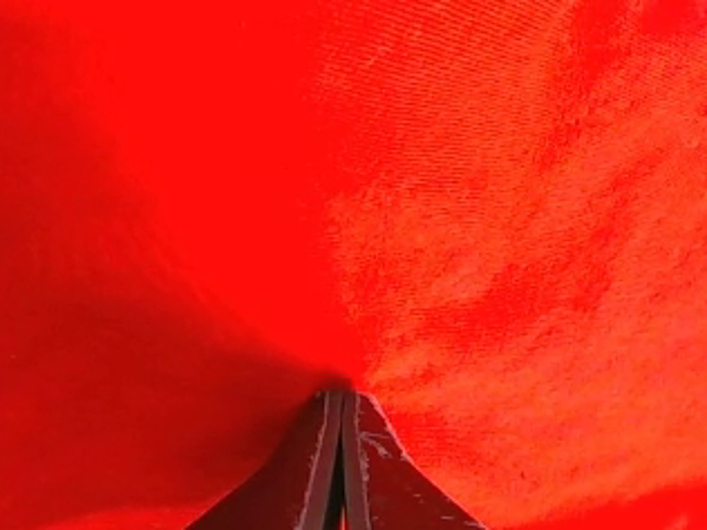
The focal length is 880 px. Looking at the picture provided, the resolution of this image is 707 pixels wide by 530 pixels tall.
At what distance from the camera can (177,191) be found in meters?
0.118

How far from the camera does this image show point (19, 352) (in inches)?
4.56

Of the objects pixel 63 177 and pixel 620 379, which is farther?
pixel 620 379

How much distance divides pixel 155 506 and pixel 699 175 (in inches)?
4.68

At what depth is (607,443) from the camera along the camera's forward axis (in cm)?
19.8

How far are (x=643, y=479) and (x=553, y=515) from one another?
0.029 meters

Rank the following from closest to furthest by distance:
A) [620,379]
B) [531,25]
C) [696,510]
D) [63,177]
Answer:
[63,177]
[531,25]
[620,379]
[696,510]

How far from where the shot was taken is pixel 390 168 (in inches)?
5.15

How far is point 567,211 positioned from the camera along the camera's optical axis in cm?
15.5

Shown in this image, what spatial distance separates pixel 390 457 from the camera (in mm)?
111

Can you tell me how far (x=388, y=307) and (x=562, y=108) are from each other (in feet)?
0.140

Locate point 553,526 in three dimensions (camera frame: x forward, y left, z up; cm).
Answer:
(20.9, -4.8, -6.3)

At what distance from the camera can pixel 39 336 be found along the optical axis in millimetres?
117

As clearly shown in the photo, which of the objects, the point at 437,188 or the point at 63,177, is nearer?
the point at 63,177

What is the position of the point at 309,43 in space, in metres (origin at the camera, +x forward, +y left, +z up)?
(0.118, 0.006, 0.029)

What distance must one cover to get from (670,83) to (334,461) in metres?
0.090

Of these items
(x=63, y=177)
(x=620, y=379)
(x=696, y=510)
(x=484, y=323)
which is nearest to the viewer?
(x=63, y=177)

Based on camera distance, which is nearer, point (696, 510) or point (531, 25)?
point (531, 25)

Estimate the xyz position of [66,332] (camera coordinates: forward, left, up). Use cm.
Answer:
(11.8, 3.9, -0.9)

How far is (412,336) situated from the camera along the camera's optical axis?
0.147 meters

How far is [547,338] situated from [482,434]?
0.024 metres

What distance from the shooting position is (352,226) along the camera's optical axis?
0.132 m
